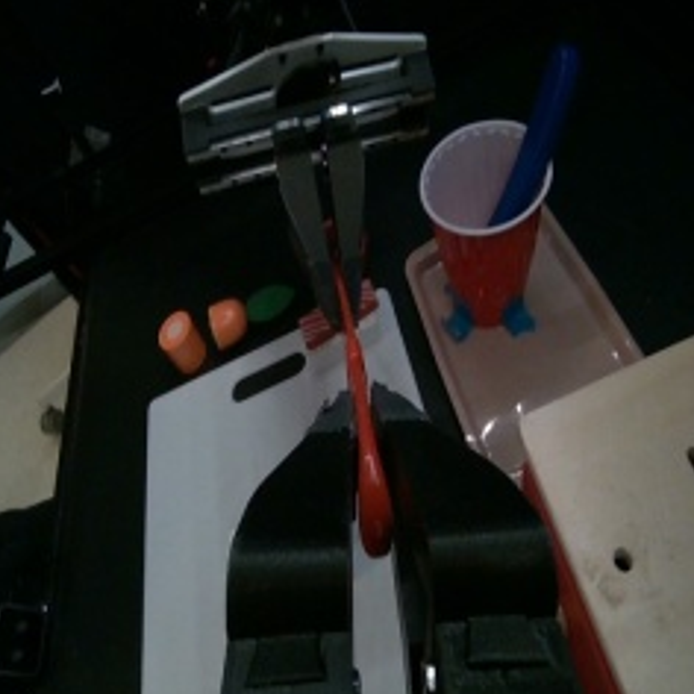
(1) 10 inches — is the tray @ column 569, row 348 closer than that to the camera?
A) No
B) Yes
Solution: A)
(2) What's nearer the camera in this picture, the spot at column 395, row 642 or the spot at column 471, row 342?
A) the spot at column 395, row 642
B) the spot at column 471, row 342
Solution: A)
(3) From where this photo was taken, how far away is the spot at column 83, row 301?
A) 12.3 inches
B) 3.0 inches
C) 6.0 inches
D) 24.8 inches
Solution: D)
